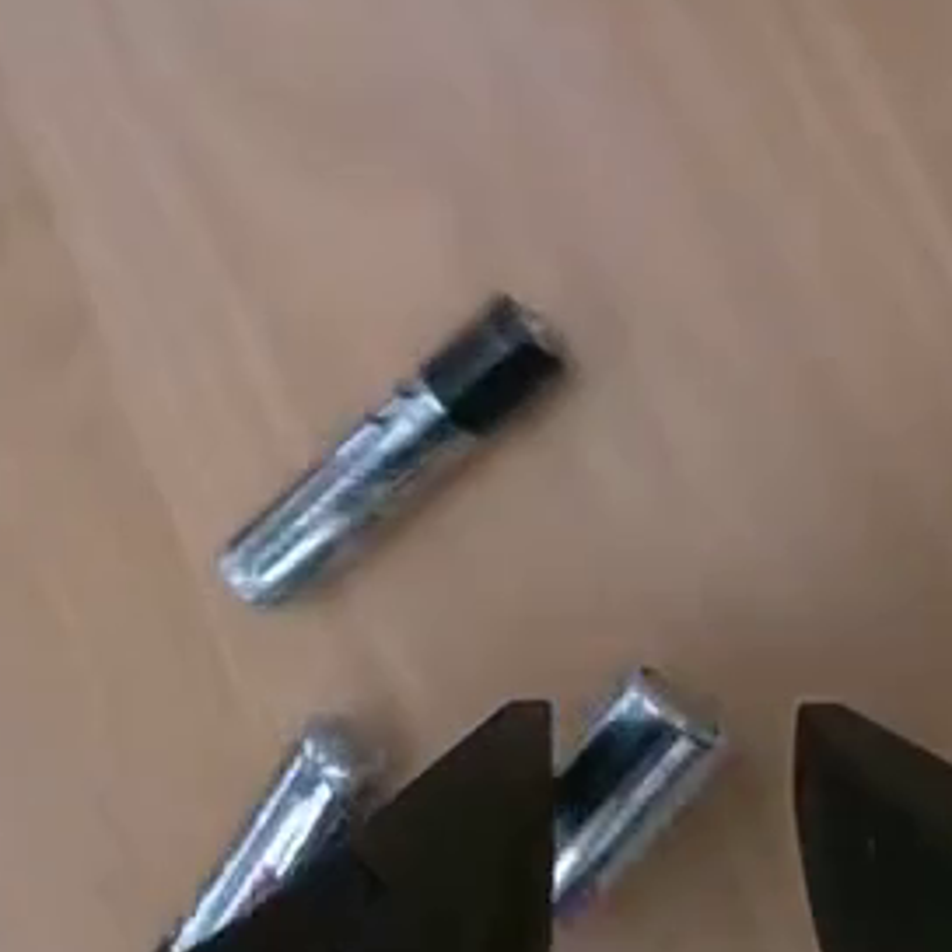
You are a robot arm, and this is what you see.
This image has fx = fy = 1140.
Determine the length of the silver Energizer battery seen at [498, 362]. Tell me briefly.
Taking its longest dimension, the silver Energizer battery seen at [498, 362] measures about 4.4 cm.

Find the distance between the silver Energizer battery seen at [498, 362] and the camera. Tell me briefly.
The silver Energizer battery seen at [498, 362] has a depth from the camera of 11.5 cm.

